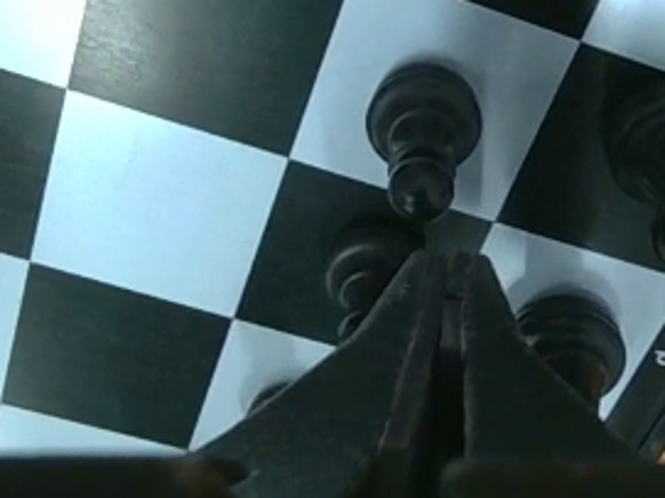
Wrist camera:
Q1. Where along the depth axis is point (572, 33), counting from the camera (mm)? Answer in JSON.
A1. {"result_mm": 137}

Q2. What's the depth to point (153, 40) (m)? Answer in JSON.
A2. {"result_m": 0.144}

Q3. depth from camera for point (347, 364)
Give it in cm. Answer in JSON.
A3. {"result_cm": 10.3}

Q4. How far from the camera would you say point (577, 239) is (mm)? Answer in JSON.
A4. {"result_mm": 156}

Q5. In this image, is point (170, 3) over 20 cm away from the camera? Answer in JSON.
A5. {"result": false}

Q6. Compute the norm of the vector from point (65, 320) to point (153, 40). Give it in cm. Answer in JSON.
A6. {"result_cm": 5.3}

